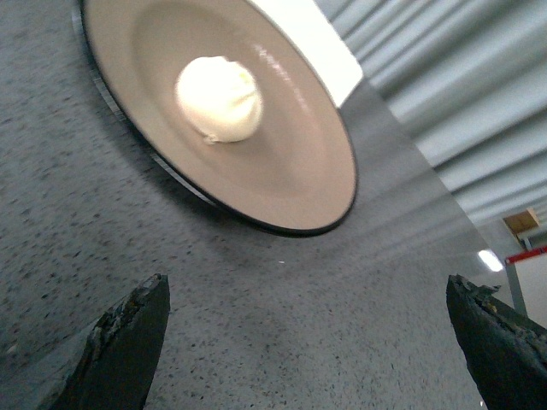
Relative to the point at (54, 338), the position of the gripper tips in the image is higher.
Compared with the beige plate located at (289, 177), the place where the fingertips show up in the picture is lower.
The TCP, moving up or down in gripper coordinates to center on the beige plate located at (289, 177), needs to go 38 mm down.
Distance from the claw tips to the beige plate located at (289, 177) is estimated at 164 mm.
